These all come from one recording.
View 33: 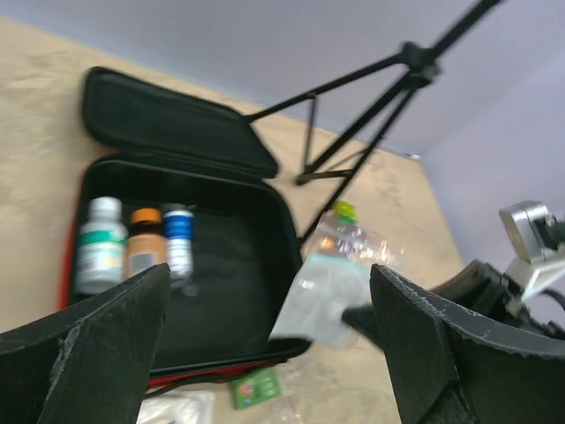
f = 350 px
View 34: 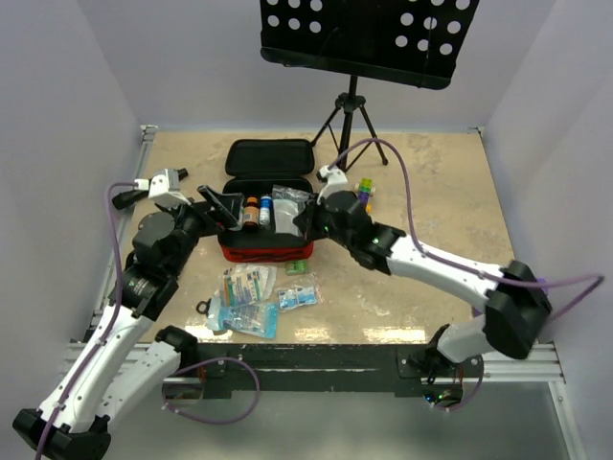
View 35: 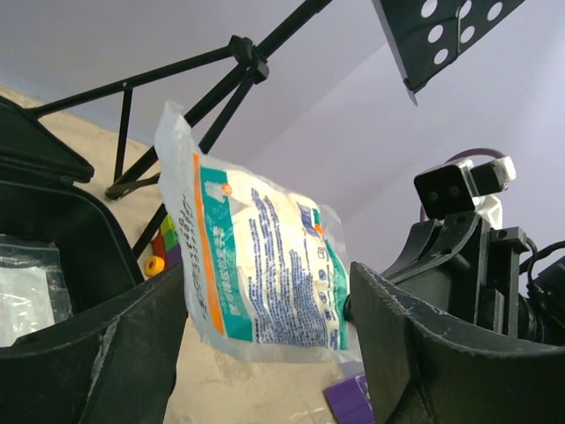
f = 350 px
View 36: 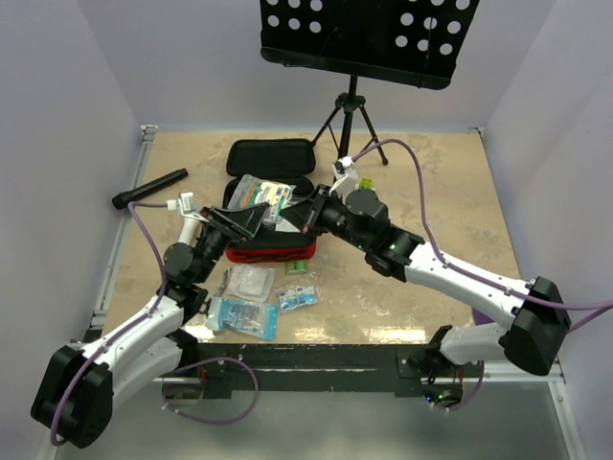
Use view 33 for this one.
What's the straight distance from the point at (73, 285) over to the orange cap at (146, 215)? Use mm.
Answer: 119 mm.
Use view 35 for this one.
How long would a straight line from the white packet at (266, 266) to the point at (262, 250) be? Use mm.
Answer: 7 mm.
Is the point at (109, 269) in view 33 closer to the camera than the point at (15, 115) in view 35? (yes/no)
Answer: Yes.
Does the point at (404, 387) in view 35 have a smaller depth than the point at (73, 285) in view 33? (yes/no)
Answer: Yes.
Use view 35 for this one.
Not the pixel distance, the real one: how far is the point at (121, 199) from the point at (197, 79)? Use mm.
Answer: 302 mm.
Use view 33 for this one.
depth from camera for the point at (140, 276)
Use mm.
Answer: 124 mm.
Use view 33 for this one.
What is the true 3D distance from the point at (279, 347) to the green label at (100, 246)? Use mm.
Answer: 242 mm.
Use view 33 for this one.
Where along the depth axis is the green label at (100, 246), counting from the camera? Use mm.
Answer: 343 mm.
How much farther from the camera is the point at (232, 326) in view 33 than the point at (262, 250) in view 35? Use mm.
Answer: 282 mm.
